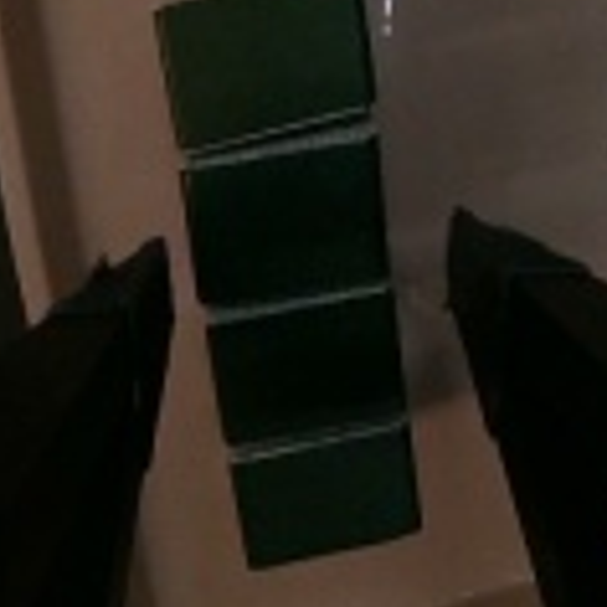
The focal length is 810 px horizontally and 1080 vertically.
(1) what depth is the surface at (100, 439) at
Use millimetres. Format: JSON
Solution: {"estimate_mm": 105}
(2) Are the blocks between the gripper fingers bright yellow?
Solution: No, the blocks between the gripper fingers are dark green.
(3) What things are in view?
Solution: Dark green blocks in a row, two black gripper fingers and a pale surface
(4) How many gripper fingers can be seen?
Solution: Two
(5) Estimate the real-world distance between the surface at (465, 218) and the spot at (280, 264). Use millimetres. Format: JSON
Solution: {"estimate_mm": 35}
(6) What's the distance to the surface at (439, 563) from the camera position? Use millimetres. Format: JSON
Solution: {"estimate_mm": 222}
